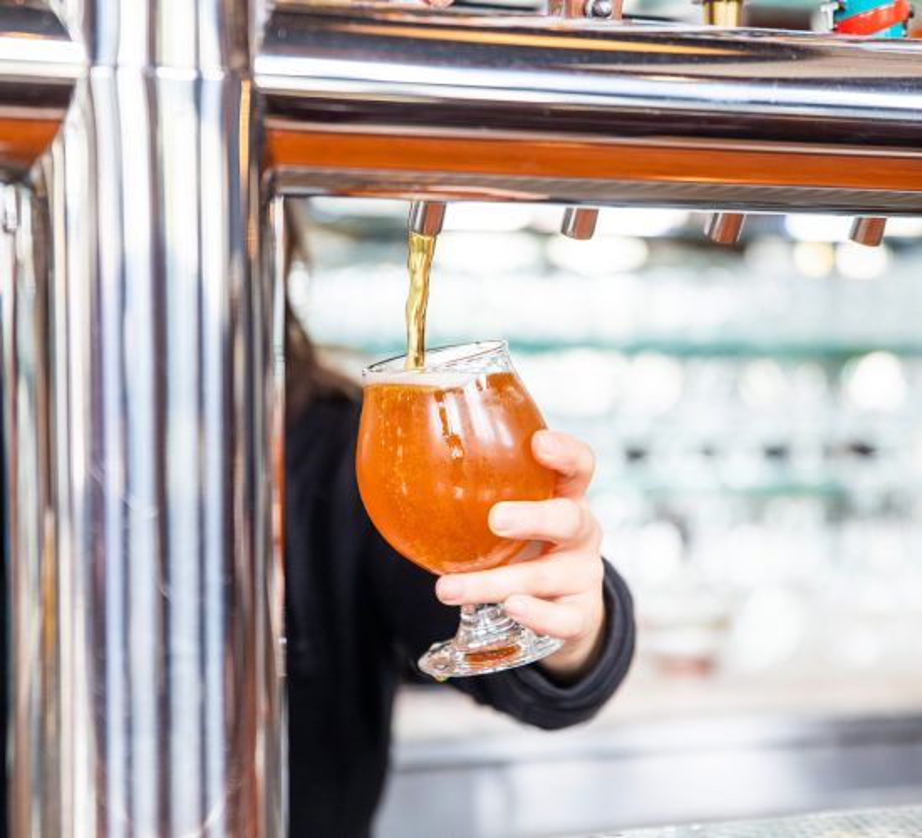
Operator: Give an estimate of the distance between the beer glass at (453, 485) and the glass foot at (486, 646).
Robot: That's roughly 8.0 cm.
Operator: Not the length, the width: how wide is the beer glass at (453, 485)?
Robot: Something like 8.8 cm.
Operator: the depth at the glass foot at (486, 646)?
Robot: 94.7 cm.
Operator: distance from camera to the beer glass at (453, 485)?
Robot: Estimated at 92.5 cm.
